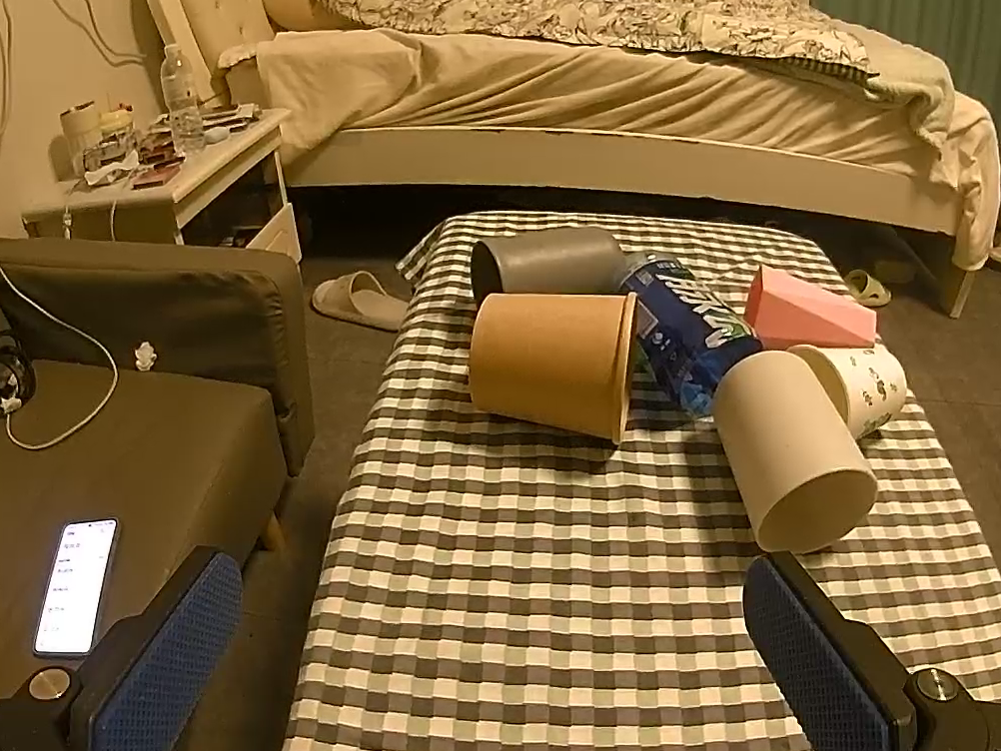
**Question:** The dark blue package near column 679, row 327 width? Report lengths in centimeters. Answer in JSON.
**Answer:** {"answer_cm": 5.9}

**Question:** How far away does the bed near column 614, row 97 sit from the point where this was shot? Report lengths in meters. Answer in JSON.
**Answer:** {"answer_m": 1.201}

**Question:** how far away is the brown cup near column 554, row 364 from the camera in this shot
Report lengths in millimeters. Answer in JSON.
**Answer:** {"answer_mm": 324}

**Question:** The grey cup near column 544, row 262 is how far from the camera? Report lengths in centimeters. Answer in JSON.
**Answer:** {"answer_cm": 41.0}

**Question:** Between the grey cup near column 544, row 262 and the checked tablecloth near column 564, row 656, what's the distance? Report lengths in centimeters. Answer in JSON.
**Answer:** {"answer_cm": 25.5}

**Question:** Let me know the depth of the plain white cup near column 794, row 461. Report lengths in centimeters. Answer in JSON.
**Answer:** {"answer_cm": 26.8}

